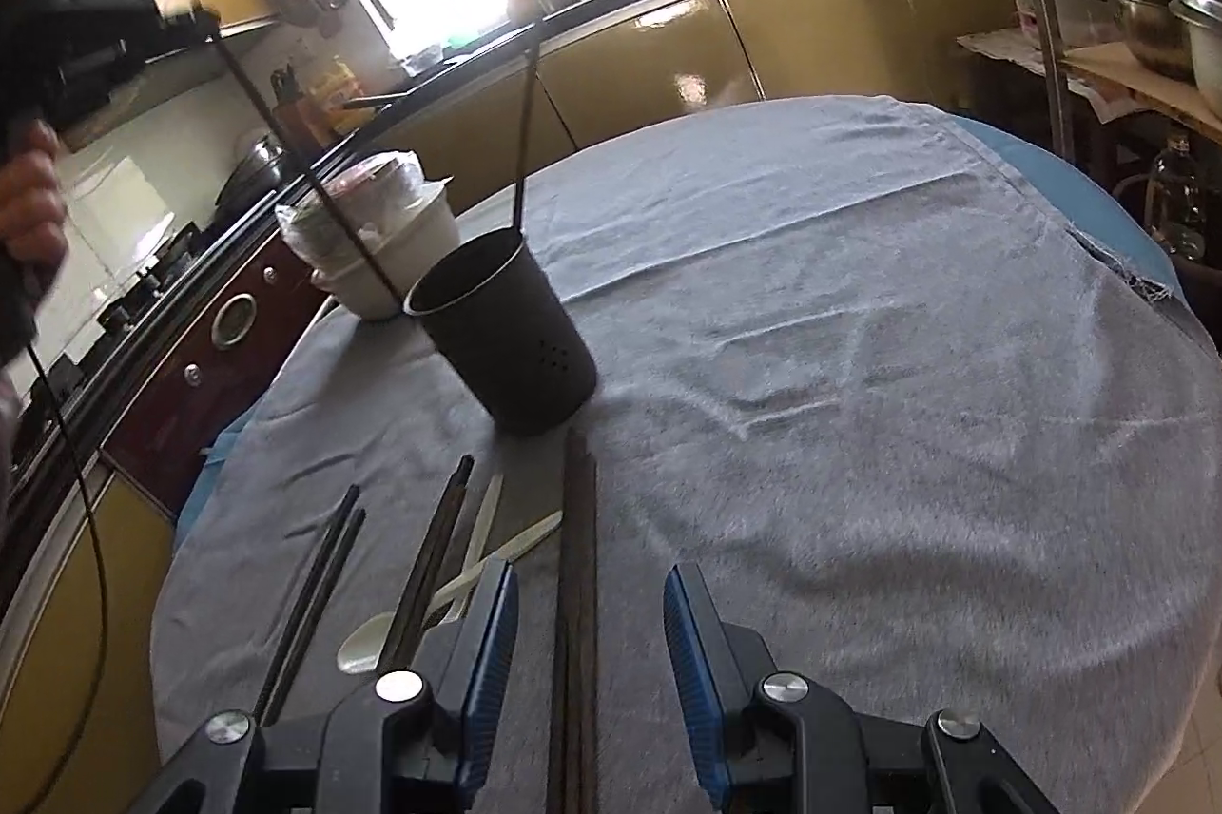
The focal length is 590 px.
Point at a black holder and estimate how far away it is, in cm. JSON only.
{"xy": [487, 304], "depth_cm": 29.6}
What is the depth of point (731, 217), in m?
0.432
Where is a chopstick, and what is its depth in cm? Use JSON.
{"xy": [408, 626], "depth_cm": 28.0}
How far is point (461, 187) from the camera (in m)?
1.243
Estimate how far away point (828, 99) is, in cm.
53.0
